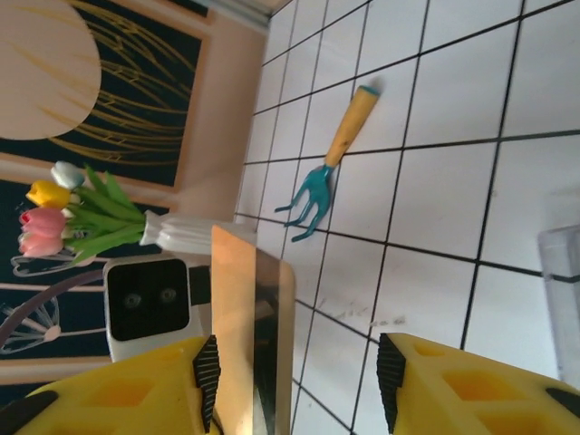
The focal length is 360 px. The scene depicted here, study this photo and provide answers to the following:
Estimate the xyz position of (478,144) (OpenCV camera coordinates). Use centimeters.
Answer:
(16.0, -6.5, 30.0)

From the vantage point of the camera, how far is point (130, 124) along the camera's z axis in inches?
26.52

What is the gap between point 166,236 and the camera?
53.9cm

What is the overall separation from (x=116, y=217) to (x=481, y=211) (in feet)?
1.505

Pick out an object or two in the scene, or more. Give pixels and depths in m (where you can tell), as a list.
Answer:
- tan credit card [231, 326]
- teal hand rake [317, 181]: 0.476 m

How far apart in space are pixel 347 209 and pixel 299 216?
0.314 ft

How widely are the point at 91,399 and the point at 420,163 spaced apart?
341 millimetres

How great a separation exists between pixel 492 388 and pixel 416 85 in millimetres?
359

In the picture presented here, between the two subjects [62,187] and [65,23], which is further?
[65,23]

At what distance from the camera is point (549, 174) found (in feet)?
0.825

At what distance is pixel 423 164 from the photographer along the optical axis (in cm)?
34.6

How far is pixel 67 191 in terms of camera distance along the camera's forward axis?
476 millimetres

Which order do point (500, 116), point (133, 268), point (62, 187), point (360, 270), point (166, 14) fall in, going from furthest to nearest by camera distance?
point (166, 14) > point (62, 187) > point (360, 270) > point (500, 116) > point (133, 268)

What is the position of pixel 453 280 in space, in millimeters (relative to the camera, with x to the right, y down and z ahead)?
(139, 50, 302)

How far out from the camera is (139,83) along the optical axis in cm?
67.6

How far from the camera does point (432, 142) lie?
0.340 metres

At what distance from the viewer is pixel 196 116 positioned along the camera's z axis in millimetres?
735

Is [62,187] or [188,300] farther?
[62,187]
